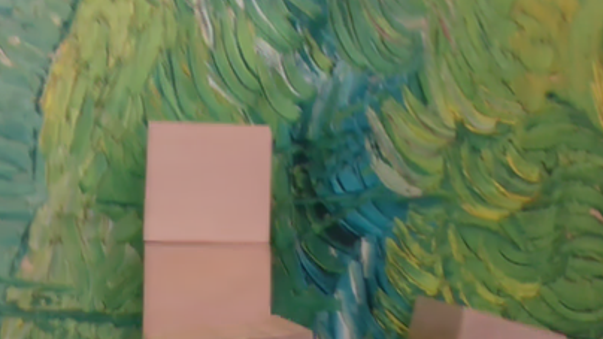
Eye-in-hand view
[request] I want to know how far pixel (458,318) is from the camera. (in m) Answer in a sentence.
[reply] From the viewpoint of this photo, pixel (458,318) is 0.347m away.
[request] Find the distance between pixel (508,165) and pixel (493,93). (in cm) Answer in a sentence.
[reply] Measured point to point, pixel (508,165) and pixel (493,93) are 4.4cm apart.
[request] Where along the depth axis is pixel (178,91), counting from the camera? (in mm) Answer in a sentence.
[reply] From where the picture was taken, pixel (178,91) is about 378mm away.
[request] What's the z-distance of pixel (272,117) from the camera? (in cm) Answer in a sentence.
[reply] The depth of pixel (272,117) is 39.0cm.
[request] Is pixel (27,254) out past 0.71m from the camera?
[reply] No.
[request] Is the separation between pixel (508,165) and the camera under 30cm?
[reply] No.
